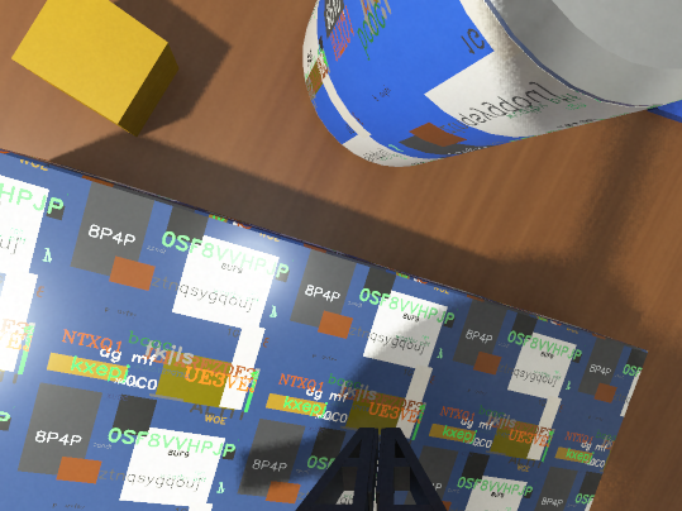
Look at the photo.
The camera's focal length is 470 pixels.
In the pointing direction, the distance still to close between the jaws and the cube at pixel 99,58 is 2.5 cm.
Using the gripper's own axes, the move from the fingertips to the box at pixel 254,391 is 3.7 cm left, 1.5 cm up and 0.3 cm forward.
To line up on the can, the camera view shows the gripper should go up.
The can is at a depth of 6.8 cm.
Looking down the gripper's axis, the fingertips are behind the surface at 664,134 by 12.1 cm.
